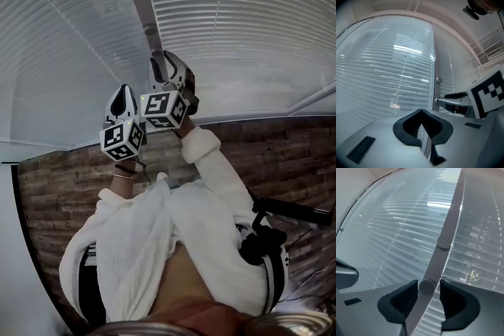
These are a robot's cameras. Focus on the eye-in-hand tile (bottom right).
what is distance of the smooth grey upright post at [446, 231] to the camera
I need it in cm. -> 14.3
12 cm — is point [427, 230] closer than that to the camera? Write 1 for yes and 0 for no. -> 0
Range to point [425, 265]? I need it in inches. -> 6.9
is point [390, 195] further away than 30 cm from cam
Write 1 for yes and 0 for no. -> 1
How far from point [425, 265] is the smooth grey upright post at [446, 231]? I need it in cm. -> 10.1
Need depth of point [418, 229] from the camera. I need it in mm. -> 210
